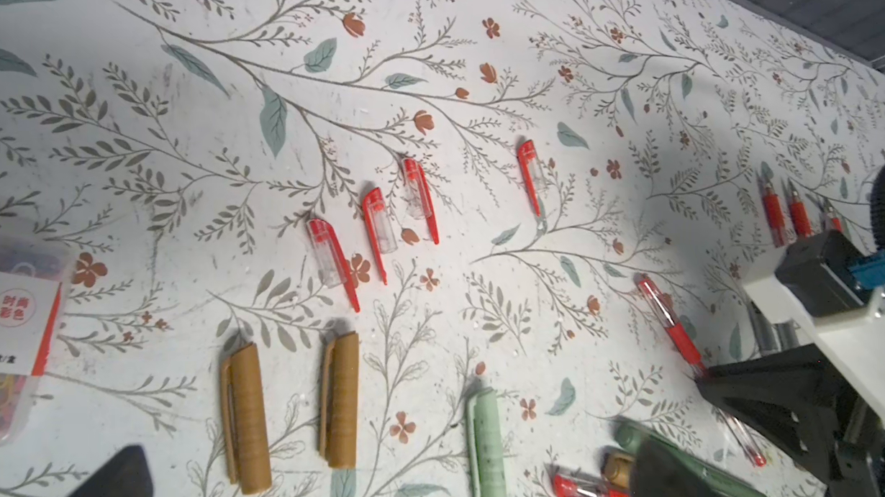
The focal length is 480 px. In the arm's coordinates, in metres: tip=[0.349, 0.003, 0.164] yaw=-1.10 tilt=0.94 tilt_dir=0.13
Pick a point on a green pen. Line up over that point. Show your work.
Green pen: pixel (480, 411)
Spot straight below the gripper: (254, 436)
Offset right in the picture ~ 0.120 m
Offset up in the picture ~ 0.009 m
Picture right, in the arm's axes = (cos(yaw), sin(yaw)) = (cos(-1.10), sin(-1.10)) = (0.454, -0.891)
Picture up, in the arm's axes = (-sin(yaw), cos(yaw)) = (0.891, 0.454)
Move = offset right * picture right + offset up * picture up = 0.120 * (0.454, -0.891) + 0.009 * (0.891, 0.454) = (0.062, -0.103) m
Target = tip + move = (0.349, 0.003) + (0.062, -0.103) = (0.411, -0.100) m
Distance to move = sqrt(0.062**2 + (-0.103)**2) = 0.120 m
Already lined up (within 0.02 m)? 0.120 >= 0.02, so no
